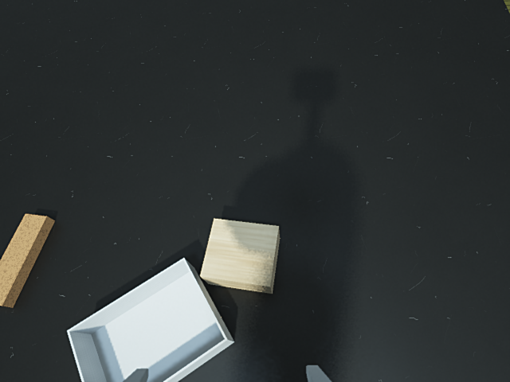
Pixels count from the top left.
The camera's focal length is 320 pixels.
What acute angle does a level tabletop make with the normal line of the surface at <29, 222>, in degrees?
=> About 90°
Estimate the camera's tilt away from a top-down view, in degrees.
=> About 29°
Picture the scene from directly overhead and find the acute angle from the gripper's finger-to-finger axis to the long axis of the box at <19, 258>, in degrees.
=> About 80°
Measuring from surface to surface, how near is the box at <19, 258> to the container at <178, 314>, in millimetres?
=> About 92 mm
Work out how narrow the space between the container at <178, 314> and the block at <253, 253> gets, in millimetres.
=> About 5 mm
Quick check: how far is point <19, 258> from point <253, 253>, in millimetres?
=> About 248 mm
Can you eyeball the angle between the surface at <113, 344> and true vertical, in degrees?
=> About 90°
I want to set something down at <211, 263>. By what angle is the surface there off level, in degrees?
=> About 0°
